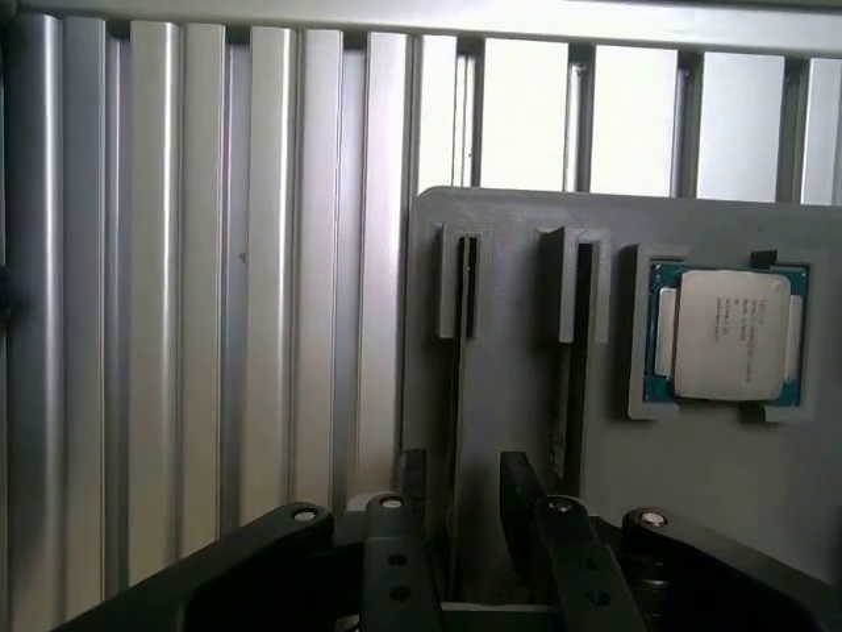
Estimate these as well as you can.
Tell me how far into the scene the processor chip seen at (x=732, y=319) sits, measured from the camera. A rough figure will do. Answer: 17cm
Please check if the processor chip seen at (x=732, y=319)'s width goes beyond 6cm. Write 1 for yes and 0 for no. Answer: 0
